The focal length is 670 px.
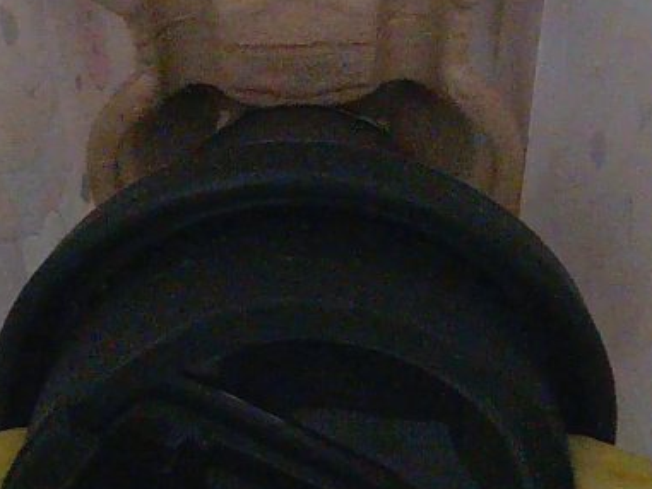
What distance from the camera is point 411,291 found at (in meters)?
0.072

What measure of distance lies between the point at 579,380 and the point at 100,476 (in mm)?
60

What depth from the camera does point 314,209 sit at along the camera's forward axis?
7.8 cm

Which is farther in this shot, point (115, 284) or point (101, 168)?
point (101, 168)

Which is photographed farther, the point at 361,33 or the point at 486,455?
the point at 361,33

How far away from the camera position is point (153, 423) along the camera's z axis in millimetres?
70

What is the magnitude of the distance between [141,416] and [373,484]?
1.04 inches

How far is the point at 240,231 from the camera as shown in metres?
0.078

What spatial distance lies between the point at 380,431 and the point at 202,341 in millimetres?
22

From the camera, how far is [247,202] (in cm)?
7.7

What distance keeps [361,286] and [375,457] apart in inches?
0.76

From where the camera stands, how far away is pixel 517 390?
0.071 meters

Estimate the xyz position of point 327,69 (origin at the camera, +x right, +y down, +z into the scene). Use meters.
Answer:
(0.000, -0.036, 0.138)

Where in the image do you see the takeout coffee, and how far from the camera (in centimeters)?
[303, 368], 7.0 centimeters

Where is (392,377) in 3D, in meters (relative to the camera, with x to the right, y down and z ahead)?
(0.007, 0.014, 0.071)

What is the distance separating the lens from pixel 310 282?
0.227ft

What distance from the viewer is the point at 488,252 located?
0.264ft
